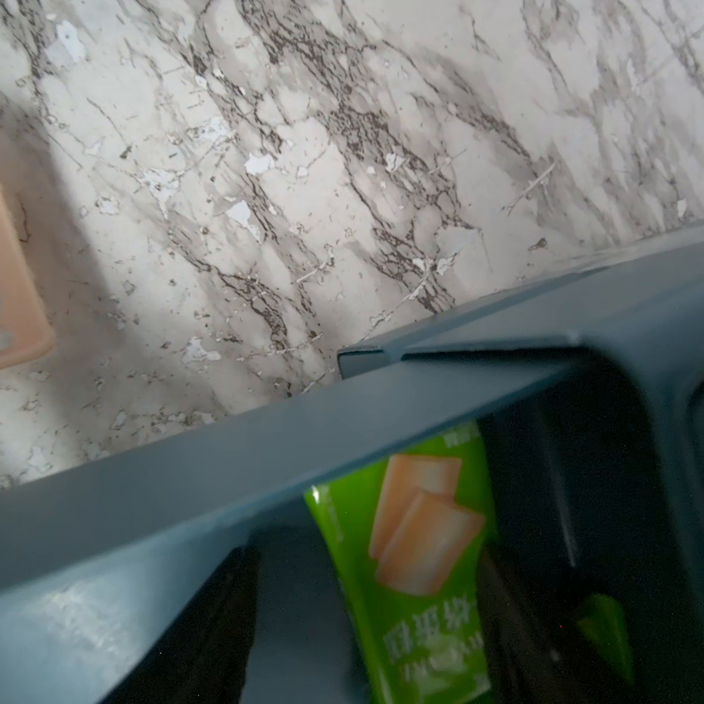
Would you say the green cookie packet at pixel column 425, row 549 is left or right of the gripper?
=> right
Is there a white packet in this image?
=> no
